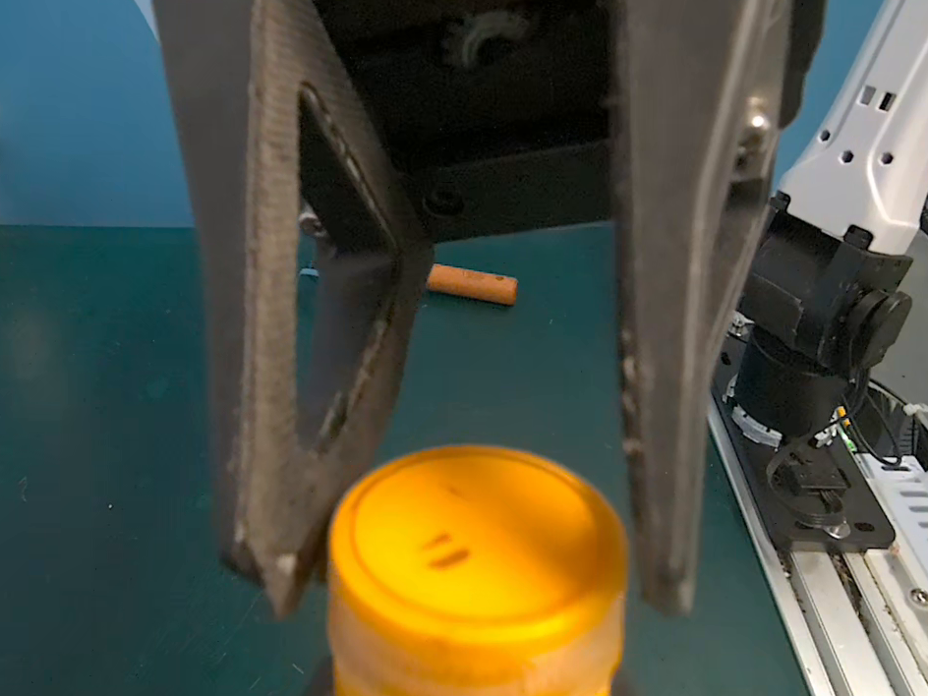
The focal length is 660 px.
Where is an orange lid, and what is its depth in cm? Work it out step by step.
Location: (479, 546)
Edge pixels: (332, 591), (624, 594)
Apparent span = sqrt((624 - 332)**2 + (594 - 591)**2) = 292 px
Physical span ~ 2.9 cm
Depth = focal length * physical span / apparent span = 660 * 2.9 / 292 = 6.6 cm
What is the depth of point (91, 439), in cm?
43.6
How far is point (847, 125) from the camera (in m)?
0.351
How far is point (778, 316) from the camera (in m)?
0.382
